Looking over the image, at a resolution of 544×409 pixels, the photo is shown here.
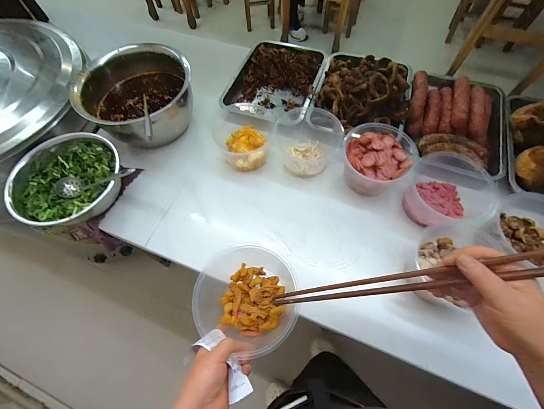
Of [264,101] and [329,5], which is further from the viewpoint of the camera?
[329,5]

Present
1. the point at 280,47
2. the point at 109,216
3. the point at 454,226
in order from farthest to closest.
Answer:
1. the point at 280,47
2. the point at 109,216
3. the point at 454,226

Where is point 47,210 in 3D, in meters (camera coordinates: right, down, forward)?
(-0.533, 0.014, 0.597)

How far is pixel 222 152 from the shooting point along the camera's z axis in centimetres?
70.9

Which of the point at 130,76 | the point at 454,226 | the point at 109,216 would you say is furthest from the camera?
the point at 130,76

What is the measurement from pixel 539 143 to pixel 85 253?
67.93 inches

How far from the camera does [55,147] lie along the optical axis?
672 mm

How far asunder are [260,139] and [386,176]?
34.0 centimetres

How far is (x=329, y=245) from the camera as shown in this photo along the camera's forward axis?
0.604 m

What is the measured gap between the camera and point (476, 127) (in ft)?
2.239

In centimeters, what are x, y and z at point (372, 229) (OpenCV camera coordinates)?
(24.4, 6.1, 61.5)

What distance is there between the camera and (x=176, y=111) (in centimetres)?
68.8

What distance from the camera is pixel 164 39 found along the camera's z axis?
99.2 cm

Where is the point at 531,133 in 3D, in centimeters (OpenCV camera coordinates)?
(68.0, -18.6, 66.0)

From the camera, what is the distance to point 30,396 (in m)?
1.109

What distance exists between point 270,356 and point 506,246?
0.978 m

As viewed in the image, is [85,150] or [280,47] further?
[280,47]

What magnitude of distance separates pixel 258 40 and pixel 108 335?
2639 mm

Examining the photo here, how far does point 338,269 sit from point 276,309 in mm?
188

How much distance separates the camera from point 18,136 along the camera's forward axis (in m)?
0.671

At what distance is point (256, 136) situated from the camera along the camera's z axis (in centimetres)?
69.4

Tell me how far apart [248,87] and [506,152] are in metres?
0.752

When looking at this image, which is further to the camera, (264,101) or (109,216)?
(264,101)
